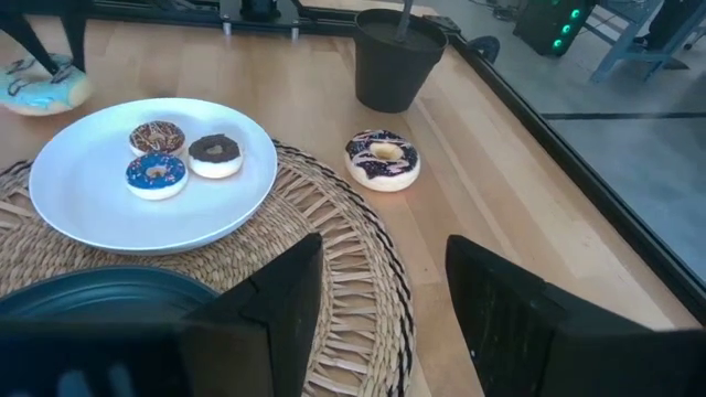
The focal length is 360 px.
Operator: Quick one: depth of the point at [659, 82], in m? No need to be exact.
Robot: 3.33 m
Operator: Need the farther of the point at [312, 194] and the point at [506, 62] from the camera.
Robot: The point at [506, 62]
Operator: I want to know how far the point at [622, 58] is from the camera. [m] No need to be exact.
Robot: 3.22 m
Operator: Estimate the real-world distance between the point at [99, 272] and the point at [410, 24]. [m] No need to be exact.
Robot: 0.44 m
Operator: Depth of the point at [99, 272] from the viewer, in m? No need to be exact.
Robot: 0.23 m
